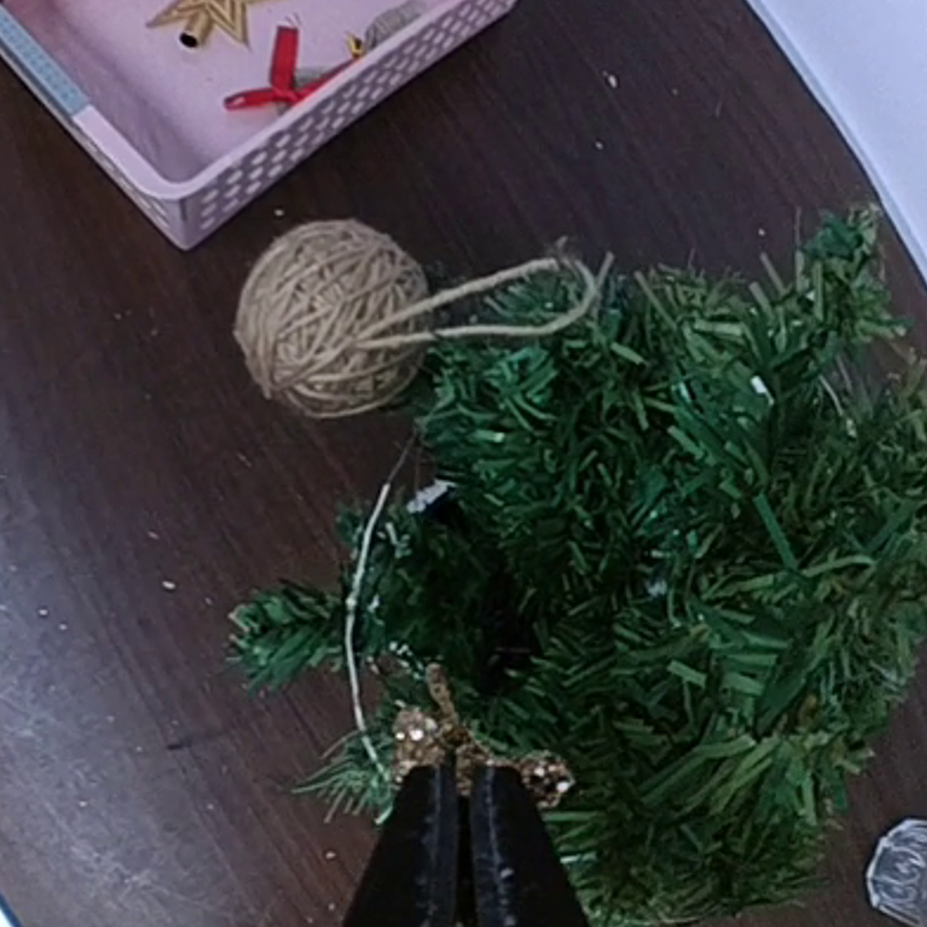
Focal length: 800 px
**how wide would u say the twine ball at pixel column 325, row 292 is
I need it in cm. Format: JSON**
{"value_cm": 5.2}

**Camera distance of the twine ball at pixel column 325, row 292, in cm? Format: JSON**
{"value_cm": 20.2}

